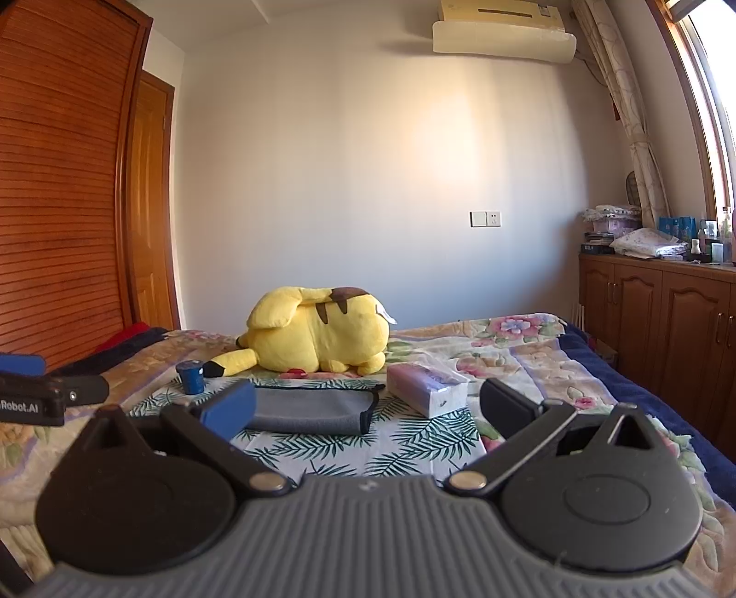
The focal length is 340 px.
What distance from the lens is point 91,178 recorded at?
761 mm

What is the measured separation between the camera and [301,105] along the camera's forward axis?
5.657 feet

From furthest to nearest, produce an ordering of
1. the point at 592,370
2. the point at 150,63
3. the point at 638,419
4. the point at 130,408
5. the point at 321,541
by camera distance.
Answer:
the point at 150,63, the point at 592,370, the point at 130,408, the point at 638,419, the point at 321,541

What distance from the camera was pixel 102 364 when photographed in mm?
724

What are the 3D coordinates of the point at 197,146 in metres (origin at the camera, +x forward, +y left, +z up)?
(1.820, 1.116, 1.003)

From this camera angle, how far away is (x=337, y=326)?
850 mm

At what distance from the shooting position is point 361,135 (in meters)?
1.730

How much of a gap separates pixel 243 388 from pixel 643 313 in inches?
60.69

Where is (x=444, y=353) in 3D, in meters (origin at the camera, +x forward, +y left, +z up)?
(0.929, -0.205, -0.142)

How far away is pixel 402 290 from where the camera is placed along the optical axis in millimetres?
1858

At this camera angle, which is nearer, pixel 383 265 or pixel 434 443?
pixel 434 443

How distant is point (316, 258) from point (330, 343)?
110.2cm

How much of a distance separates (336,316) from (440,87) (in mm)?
1553

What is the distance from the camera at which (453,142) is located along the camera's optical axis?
1687 millimetres

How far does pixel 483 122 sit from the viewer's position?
164.4 centimetres

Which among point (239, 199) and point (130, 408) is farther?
point (239, 199)

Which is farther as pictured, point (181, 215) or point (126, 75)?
point (181, 215)

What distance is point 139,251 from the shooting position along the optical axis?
63.26 inches

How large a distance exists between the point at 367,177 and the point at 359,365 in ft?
4.048

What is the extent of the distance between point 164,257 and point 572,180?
98.48 inches

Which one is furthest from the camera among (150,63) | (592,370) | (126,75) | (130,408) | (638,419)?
(150,63)

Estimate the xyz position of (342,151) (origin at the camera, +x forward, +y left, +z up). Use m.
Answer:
(1.755, 0.159, 0.839)

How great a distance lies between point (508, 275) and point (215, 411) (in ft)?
6.132
